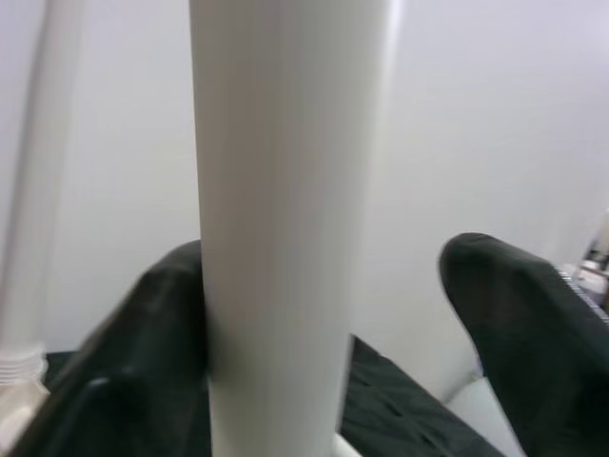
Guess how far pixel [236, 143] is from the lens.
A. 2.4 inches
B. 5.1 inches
A
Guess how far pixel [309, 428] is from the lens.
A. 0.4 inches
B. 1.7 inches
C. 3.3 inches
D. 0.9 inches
C
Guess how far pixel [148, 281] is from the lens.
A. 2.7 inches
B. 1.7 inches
A
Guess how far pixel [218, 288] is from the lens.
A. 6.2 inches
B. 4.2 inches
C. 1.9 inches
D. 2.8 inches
D
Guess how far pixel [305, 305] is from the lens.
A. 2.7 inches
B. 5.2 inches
A
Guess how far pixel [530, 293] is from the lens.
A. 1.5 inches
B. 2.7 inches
B
